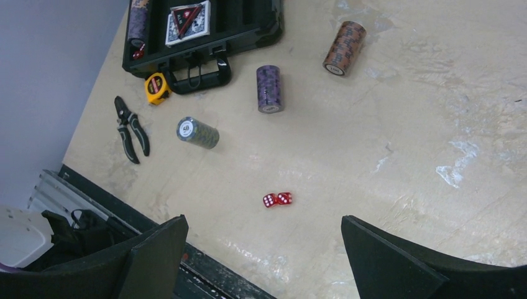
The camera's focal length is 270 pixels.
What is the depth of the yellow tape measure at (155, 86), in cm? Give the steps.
Real span ≈ 5.8 cm
Edge pixels: (150, 76), (162, 102)
Span in pixels = √((162 − 150)² + (102 − 76)²) = 29 px
Distance from the camera = focal length × real span ÷ span in pixels = 270 × 5.8 ÷ 29 = 54.0 cm
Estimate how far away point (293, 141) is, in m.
0.42
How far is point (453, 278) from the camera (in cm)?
6.0
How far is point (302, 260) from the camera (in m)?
0.38
